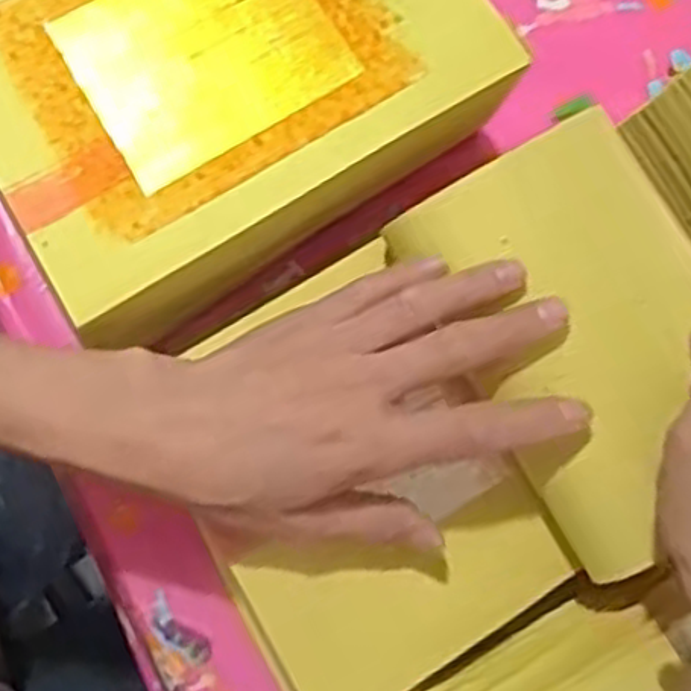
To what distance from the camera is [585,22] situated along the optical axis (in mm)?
538

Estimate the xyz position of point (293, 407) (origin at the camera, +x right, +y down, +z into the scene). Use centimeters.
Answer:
(-2.1, 2.2, 37.4)

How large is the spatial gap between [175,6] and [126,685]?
1.392 feet

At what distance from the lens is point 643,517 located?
410 millimetres

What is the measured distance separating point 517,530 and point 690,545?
0.306 feet

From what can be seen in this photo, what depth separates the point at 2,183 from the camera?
0.38 m

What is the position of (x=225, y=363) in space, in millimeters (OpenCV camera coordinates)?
(-47, 6, 382)

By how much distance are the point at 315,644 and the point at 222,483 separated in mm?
92

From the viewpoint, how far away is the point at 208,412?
1.217 feet

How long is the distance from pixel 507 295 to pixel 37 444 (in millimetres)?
191

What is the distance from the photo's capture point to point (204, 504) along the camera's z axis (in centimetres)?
37.1

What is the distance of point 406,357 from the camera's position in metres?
0.39

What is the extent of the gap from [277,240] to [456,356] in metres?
0.10

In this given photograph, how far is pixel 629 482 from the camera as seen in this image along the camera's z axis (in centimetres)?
41.1

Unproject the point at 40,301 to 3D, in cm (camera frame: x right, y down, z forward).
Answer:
(-14.9, -2.1, 46.4)

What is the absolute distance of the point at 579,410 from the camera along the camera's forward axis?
393mm

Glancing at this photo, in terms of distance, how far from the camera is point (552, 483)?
41.4 cm
